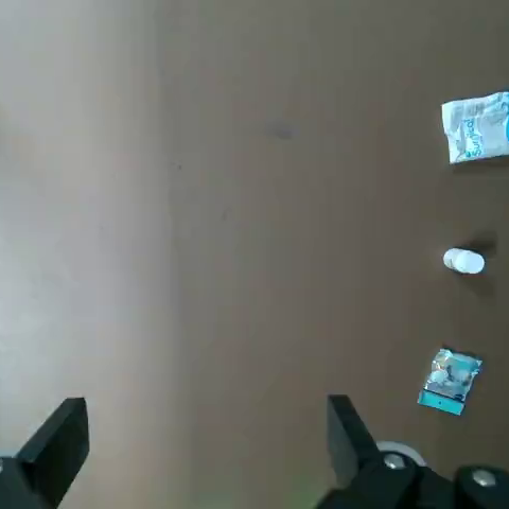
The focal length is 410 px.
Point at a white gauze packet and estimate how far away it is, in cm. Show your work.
Pixel: (483, 126)
Edge pixels: (480, 98), (489, 157)
Span in pixels = sqrt((489 - 480)**2 + (157 - 98)**2) = 60 px
Physical span ~ 8.7 cm
Depth = focal length * physical span / span in pixels = 410 * 8.7 / 60 = 59.4 cm
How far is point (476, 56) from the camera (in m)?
0.600
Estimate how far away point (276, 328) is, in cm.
65.5
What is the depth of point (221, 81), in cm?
61.0
